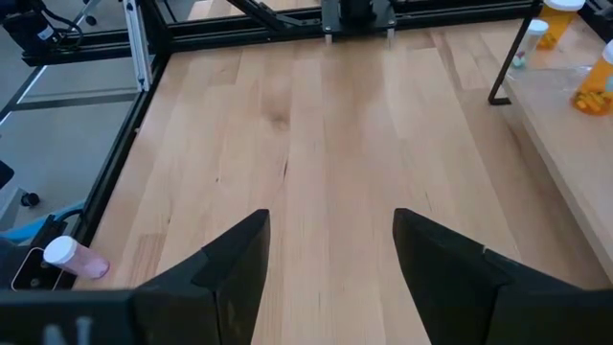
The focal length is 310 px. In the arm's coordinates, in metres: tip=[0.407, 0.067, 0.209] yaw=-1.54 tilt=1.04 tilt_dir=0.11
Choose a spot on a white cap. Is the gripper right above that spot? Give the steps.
White cap: pixel (60, 249)
Where the gripper would land: (349, 336)
Gap right in the image ≈ -0.269 m
Gap up in the image ≈ 0.067 m
Image right, in the arm's axes = (cos(yaw), sin(yaw)) = (cos(-1.54), sin(-1.54)) = (0.031, -1.000)
Image up, in the arm's axes = (-sin(yaw), cos(yaw)) = (1.000, 0.031)
Move = gap right · image right + gap up · image up = -0.269 · (0.031, -1.000) + 0.067 · (1.000, 0.031) = (0.059, 0.271) m
Target = tip + move = (0.407, 0.067) + (0.059, 0.271) = (0.466, 0.338) m
Distance to move = √(0.059² + 0.271²) = 0.277 m
Lined up (within 0.02 m)? 0.277 ≥ 0.02, so no
